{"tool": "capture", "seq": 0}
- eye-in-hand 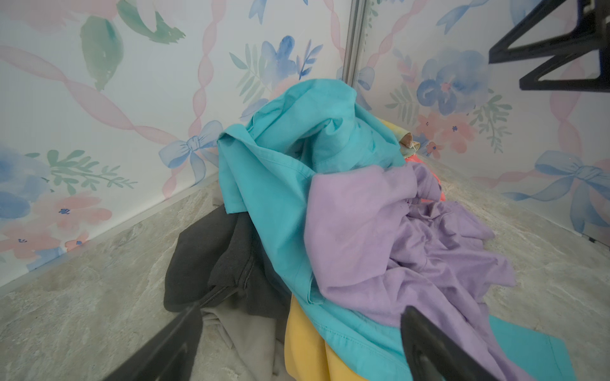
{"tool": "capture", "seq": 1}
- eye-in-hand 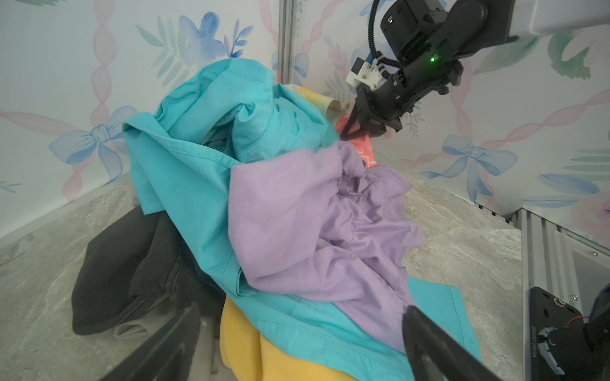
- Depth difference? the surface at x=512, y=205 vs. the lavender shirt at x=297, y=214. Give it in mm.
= 259
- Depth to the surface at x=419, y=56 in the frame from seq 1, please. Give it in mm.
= 299
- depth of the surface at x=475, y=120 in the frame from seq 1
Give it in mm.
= 473
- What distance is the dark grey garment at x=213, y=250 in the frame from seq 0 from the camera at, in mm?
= 327
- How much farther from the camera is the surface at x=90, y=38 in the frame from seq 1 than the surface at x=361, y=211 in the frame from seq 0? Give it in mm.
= 96
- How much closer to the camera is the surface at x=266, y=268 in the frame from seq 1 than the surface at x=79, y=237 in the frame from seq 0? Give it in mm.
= 175
